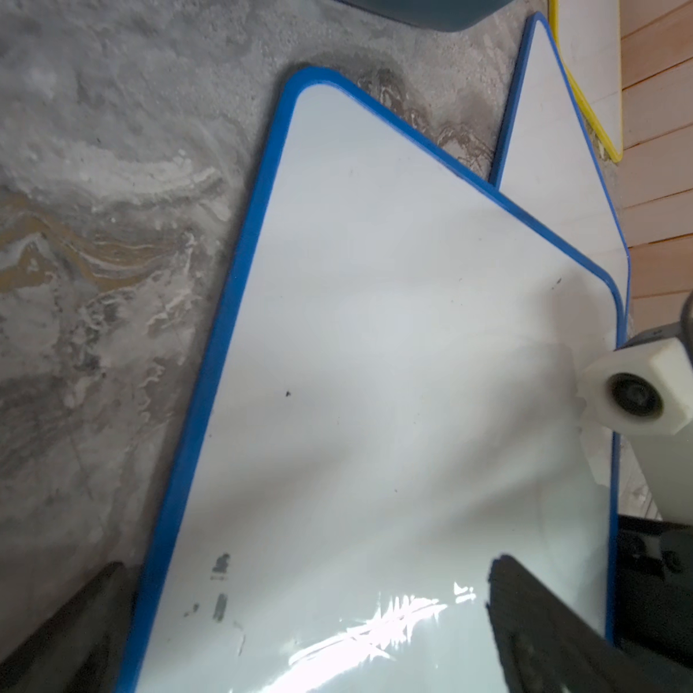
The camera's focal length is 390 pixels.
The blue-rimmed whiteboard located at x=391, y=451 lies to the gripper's right.
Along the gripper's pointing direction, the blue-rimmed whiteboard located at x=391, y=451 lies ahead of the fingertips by 5.6 centimetres.
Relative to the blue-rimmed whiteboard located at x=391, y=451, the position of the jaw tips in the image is lower.
